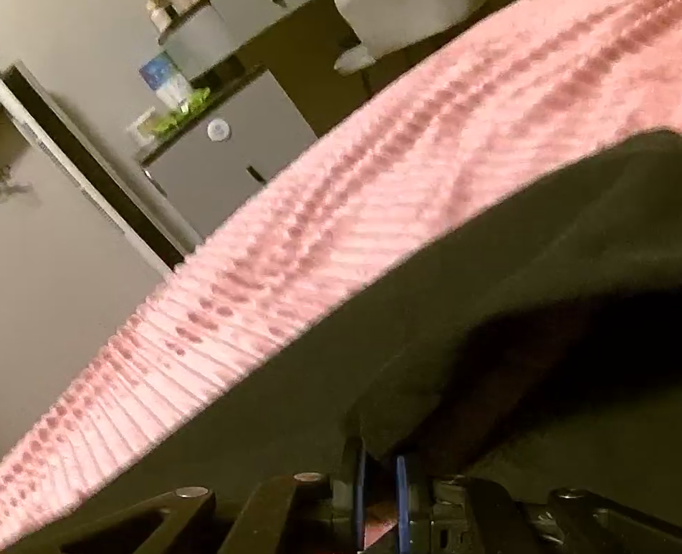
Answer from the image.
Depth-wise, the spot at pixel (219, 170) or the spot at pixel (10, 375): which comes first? spot at pixel (219, 170)
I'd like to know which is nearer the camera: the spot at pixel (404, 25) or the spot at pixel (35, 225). spot at pixel (404, 25)
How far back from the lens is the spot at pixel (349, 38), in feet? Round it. 4
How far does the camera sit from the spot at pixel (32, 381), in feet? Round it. 5
